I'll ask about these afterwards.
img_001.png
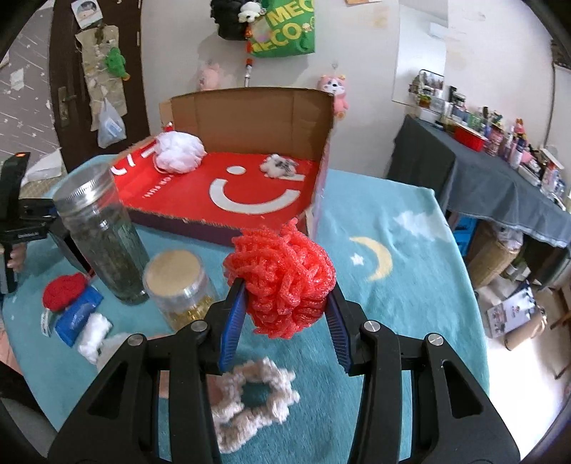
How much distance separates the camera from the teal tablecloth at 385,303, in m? Close to 0.183 metres.
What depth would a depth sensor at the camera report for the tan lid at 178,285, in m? Depth: 0.108 metres.
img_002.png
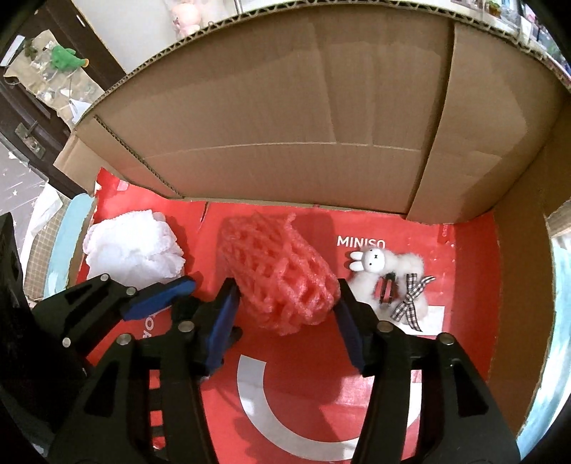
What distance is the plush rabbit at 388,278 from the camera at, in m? That's 0.124 metres.
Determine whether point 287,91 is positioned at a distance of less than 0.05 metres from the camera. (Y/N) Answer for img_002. N
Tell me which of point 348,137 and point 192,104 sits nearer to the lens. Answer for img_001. Pretty sure it's point 192,104.
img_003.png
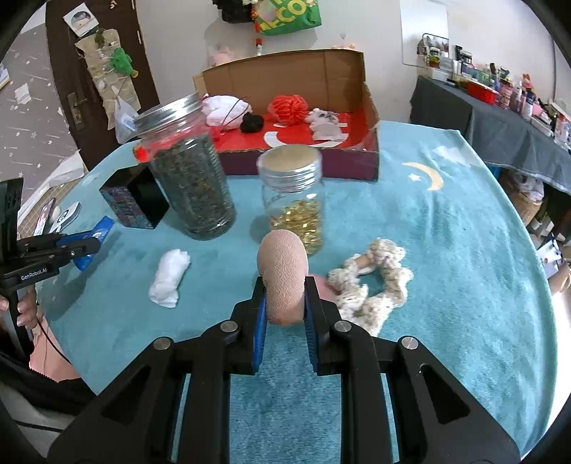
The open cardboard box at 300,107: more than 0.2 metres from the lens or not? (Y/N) Y
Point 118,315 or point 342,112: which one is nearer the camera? Point 118,315, by the look of it.
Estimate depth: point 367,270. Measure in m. It's 0.147 metres away.
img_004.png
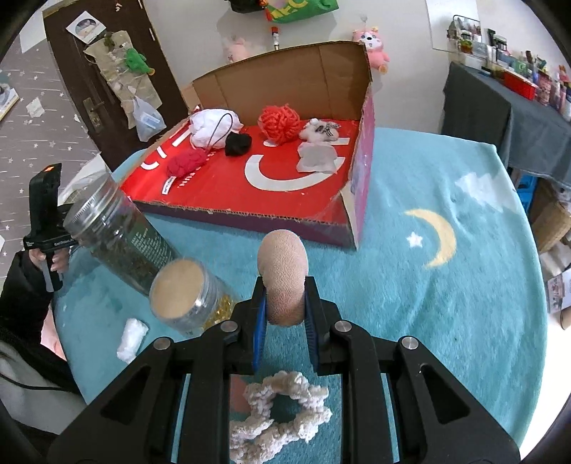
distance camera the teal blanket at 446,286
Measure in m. The depth is 0.132 metres.
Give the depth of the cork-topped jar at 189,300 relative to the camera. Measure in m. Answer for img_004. Roughly 0.095 metres from the viewpoint.
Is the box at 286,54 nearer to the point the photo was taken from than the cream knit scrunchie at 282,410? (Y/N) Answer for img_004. N
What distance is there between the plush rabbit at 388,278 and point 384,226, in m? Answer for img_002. Looks like 0.041 metres.
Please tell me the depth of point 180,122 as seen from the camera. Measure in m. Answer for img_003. Somewhere near 0.130 metres.
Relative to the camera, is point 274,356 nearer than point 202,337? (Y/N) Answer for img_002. N
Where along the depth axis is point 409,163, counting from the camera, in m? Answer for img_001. That's 0.871 metres.
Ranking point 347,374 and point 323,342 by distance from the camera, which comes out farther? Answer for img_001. I think point 323,342.
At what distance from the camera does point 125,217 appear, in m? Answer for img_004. Close to 0.132 metres.
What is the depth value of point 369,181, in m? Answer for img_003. 0.232 metres, roughly.
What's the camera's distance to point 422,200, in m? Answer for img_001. 0.326 metres, roughly.
